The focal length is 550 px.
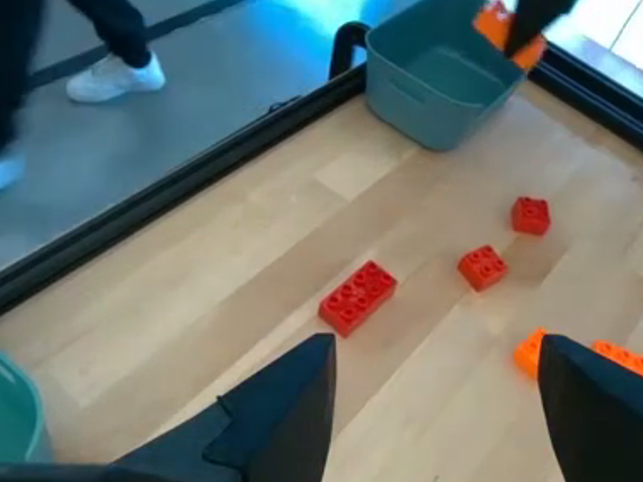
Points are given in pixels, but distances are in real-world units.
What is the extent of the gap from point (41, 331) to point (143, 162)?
1.32 metres

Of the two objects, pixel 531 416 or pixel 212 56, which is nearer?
pixel 531 416

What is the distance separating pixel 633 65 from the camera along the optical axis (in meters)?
0.75

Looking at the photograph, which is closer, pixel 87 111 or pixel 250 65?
pixel 87 111

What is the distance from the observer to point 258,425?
0.229ft

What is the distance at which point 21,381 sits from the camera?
0.33 m

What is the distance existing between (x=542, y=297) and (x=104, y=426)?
378mm

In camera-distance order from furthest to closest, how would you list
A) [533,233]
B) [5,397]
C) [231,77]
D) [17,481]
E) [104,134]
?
[231,77] → [104,134] → [533,233] → [5,397] → [17,481]

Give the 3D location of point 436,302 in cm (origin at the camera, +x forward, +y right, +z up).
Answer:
(48.0, 10.3, -5.5)

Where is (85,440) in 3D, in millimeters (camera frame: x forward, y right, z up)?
(378, -156, -134)

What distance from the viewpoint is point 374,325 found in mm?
459

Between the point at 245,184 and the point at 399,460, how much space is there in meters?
0.29

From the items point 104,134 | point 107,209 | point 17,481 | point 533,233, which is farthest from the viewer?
point 104,134

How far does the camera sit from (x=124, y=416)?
391 mm

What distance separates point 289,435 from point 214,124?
179.5cm

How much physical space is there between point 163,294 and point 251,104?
59.18 inches

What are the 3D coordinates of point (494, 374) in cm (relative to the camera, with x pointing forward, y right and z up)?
(44.0, 14.5, -11.1)

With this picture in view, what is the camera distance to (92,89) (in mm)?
1786

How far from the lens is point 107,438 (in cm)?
38.0

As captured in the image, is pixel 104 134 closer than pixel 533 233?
No

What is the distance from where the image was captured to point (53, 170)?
1.62m

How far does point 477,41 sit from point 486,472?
52.1 centimetres

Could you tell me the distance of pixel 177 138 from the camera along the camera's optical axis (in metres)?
1.75
